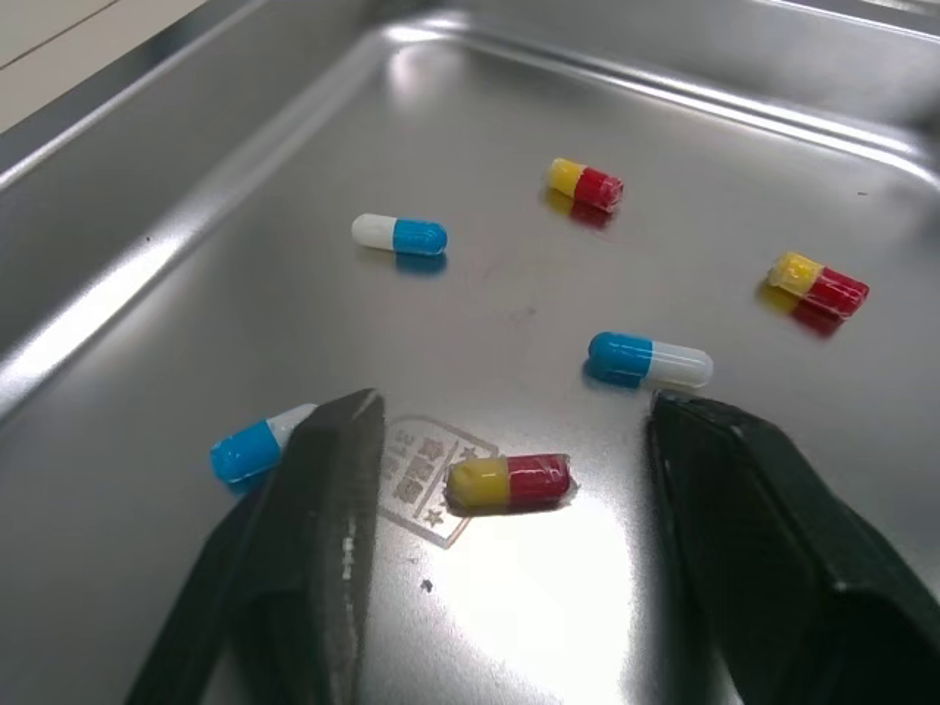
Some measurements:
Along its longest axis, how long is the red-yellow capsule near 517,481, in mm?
20 millimeters

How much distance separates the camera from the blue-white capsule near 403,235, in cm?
12.1 centimeters

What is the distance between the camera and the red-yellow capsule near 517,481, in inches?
3.6 inches

